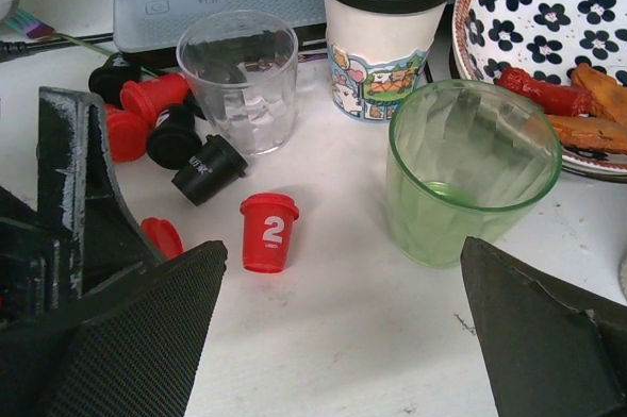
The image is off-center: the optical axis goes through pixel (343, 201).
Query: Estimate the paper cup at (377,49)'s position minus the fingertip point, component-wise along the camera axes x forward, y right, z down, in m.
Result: [0.115, 0.027, -0.114]
